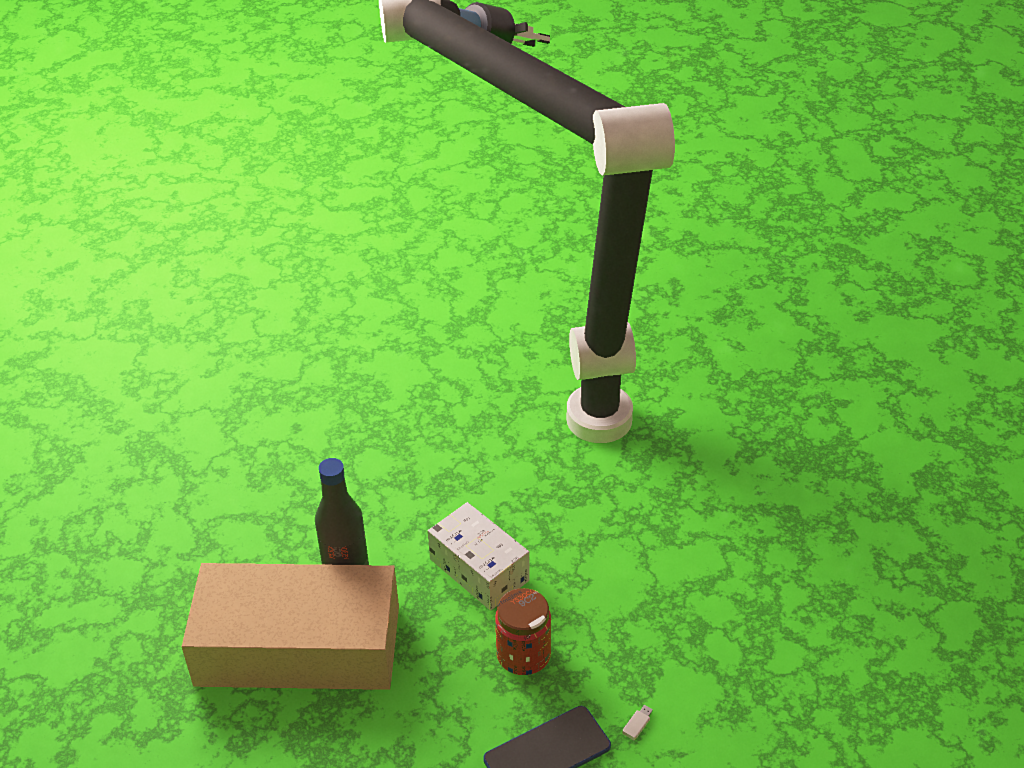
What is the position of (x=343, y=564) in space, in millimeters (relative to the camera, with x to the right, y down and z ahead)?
(-213, 228, 1795)

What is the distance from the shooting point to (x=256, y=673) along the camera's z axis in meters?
1.738

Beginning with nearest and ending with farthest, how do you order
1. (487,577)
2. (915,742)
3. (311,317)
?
(915,742) → (487,577) → (311,317)

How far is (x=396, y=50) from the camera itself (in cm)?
283.4

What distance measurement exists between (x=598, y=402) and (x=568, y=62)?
1.017 m

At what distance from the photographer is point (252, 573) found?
178.1 centimetres

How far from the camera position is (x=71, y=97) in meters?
2.726

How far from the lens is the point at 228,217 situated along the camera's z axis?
2.448 metres

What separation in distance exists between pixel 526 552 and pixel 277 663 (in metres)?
0.344

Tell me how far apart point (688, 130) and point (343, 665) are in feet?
4.330

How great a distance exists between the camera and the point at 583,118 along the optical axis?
5.399 ft

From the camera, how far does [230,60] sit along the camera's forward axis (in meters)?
2.815

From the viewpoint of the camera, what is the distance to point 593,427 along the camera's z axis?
6.658ft

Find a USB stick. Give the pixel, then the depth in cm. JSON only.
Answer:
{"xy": [637, 722], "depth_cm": 170.9}

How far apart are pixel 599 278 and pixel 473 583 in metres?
0.425

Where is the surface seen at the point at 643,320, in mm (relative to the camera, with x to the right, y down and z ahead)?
(208, -100, 2243)

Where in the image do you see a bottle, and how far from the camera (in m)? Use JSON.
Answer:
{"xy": [339, 519], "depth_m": 1.746}

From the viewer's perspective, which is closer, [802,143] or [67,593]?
[67,593]

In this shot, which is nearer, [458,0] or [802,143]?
[802,143]
